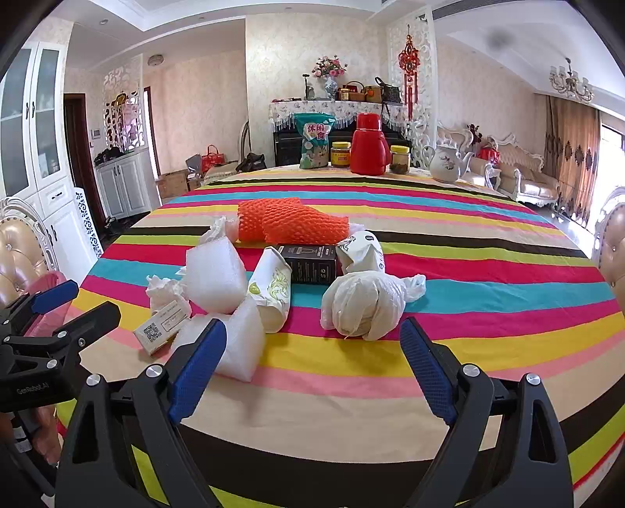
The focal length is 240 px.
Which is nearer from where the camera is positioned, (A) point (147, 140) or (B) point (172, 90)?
(A) point (147, 140)

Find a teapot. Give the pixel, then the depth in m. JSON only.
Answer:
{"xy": [445, 162], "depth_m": 0.730}

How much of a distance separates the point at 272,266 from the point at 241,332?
106 mm

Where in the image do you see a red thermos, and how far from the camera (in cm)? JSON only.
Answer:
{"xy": [369, 145], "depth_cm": 77.3}

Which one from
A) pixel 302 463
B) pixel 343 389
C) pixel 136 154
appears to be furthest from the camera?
pixel 136 154

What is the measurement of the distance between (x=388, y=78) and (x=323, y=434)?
133.80 inches

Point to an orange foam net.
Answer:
[293,225]

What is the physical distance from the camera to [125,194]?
242.7 cm

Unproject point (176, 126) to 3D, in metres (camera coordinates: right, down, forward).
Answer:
(-2.376, -2.265, 3.213)

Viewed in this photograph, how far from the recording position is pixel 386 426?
0.492 ft

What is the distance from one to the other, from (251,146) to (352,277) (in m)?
2.79

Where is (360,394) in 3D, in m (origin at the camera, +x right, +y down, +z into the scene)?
(0.039, 0.116, 0.179)

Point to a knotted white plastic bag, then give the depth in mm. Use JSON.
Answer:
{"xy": [363, 305], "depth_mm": 197}

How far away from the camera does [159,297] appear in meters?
0.24

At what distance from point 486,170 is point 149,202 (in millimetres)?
4550

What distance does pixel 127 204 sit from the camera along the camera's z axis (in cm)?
251.6

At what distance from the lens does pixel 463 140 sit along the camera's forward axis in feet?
8.94

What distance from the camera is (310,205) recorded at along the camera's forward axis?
1.840ft

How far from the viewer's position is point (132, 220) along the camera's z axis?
2.64 metres

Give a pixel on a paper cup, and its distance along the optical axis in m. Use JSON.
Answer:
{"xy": [272, 289], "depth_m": 0.252}

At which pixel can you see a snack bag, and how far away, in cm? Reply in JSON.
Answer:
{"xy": [316, 141], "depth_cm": 86.3}

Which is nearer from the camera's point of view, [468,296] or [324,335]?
[324,335]

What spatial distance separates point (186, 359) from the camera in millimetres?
79
